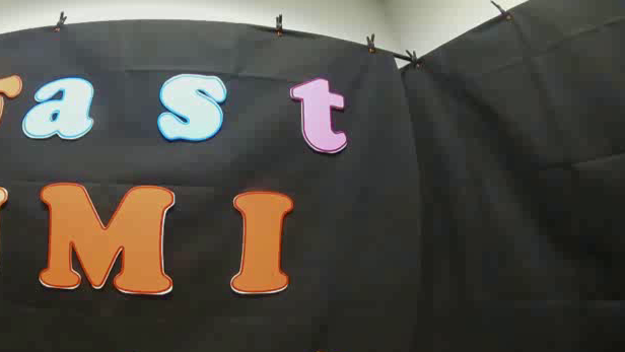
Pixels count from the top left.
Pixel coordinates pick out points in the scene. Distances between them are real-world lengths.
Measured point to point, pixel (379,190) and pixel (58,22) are 52 inches apart.
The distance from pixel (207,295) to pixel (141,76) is 29 inches.
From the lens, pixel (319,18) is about 67 inches away.
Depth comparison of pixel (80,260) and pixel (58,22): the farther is pixel (58,22).
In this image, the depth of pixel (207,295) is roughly 29 inches.
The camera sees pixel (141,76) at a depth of 33 inches.
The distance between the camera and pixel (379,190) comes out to 41 inches.
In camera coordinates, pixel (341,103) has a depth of 43 inches.
